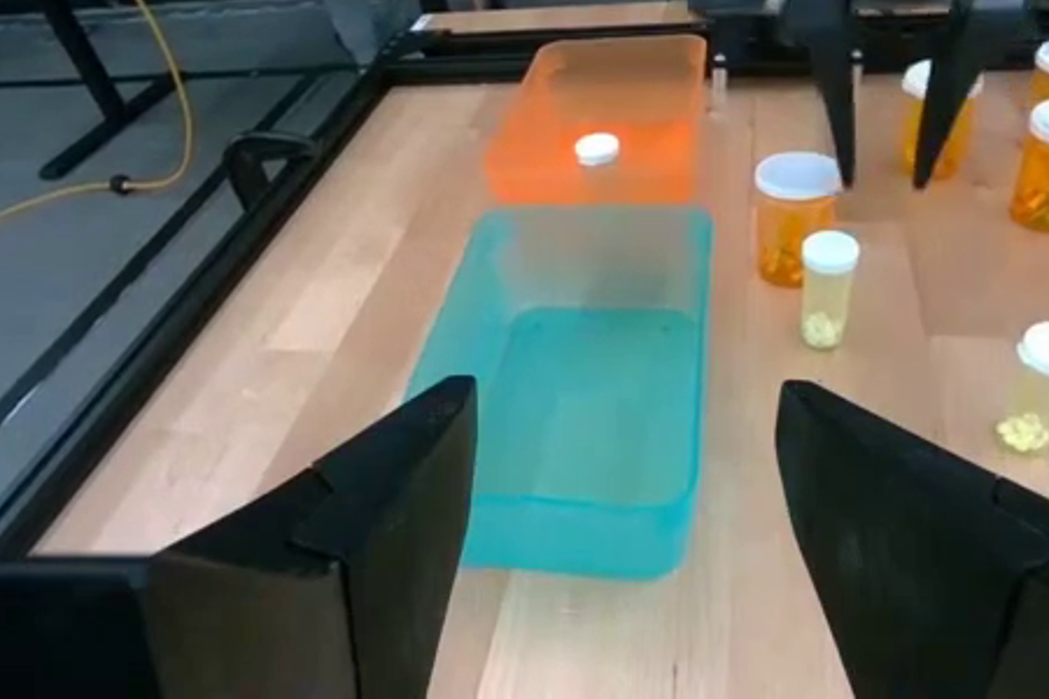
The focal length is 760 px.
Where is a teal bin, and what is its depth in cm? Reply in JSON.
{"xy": [569, 325], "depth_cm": 43.9}
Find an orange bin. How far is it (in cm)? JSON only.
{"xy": [611, 85], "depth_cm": 54.5}
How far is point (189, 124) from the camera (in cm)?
267.6
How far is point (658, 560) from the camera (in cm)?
29.9
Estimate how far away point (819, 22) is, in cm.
32.3
